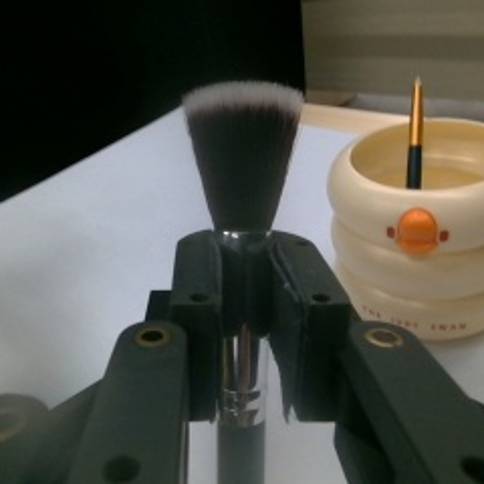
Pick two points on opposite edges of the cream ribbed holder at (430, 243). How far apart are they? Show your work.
Real size: about 12.5 cm
Edge pixels: (436, 119), (436, 339)
Size in the image = 339 - 119 = 220 px
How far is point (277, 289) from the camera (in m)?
0.08
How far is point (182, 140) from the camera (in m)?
0.57
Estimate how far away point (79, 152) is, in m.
1.29
